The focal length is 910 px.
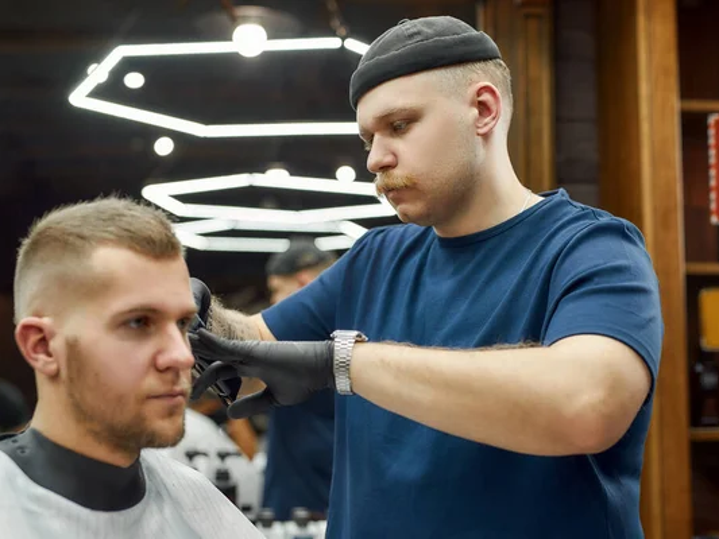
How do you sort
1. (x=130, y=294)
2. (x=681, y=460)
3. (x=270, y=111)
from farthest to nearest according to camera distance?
(x=270, y=111) → (x=681, y=460) → (x=130, y=294)

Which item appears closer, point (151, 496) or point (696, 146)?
point (151, 496)

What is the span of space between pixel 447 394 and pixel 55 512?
0.63 m

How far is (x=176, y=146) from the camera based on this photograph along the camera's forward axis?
14.3 feet

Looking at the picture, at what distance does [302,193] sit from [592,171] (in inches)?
84.7

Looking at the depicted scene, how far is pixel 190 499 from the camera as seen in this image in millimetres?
1656

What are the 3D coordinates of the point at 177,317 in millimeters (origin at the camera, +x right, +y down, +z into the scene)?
(-288, 76, 1441)

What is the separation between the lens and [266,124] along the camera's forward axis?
14.6ft

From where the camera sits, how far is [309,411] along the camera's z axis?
10.5ft

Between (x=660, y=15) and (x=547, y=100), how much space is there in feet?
1.57

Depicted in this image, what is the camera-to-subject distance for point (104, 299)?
138 cm

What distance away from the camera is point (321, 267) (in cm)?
365

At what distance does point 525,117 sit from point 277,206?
229cm

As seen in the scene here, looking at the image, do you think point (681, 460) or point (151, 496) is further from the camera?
point (681, 460)

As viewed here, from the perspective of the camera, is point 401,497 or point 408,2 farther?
point 408,2

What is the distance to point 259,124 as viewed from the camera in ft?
14.6

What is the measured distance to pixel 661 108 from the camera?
319 centimetres

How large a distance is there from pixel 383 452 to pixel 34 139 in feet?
11.2

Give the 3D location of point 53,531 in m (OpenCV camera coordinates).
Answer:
(-0.46, 0.39, 1.37)

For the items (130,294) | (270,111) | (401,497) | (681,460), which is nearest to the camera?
(130,294)

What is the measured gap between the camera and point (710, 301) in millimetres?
3452

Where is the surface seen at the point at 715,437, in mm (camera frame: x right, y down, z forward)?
(1261, 595, 3249)

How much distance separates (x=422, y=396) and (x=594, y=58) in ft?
7.73
